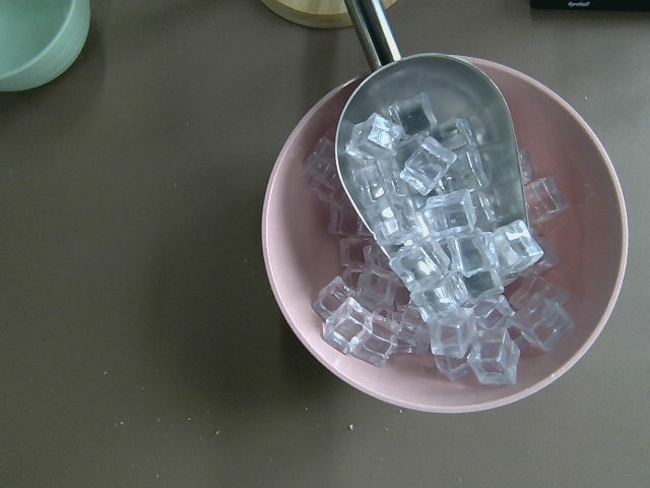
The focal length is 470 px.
From this vantage point, how far off is the pink ice bowl at pixel (296, 214)? (in centimetres) Answer in a sentence.
=> The distance between the camera and the pink ice bowl at pixel (296, 214) comes out to 30.1 cm.
What's the range from the camera to the spot at (141, 384)? (in centimetres) Answer in a sentence.
=> From the viewpoint of this photo, the spot at (141, 384) is 35.3 cm away.
